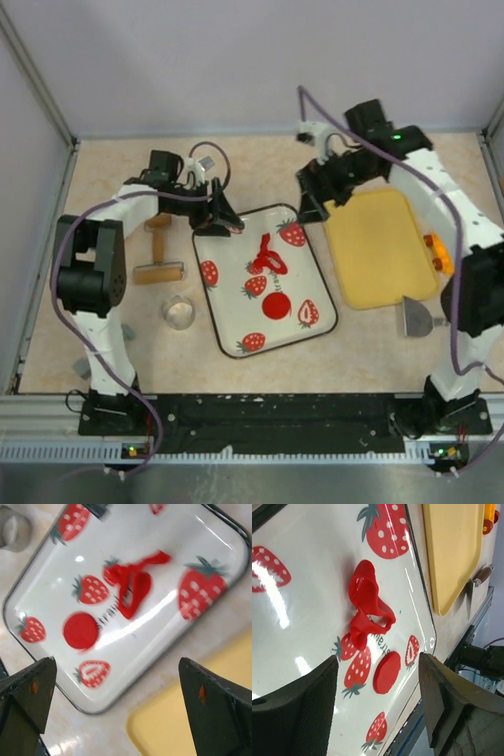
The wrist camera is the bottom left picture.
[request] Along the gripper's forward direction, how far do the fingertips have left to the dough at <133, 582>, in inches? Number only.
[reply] 7
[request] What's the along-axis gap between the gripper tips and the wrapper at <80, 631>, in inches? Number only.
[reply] 6
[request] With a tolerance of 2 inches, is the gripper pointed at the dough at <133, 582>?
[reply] nope
